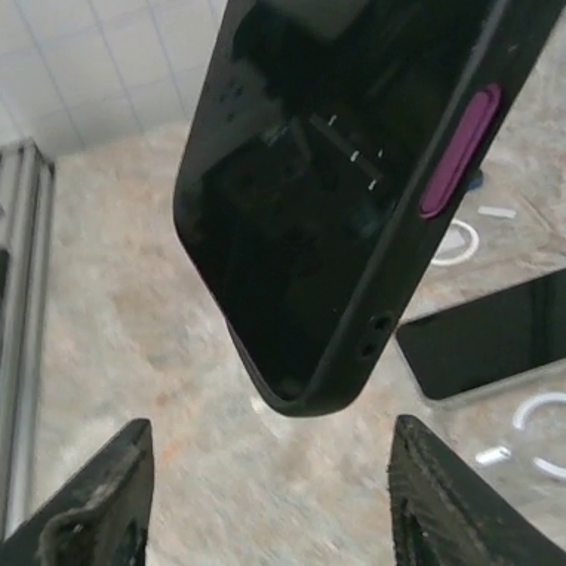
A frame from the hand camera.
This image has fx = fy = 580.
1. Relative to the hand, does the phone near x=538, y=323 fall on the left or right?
right
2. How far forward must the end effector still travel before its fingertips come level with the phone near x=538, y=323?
261 mm
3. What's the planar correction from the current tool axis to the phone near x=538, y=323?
184 mm right / 154 mm down
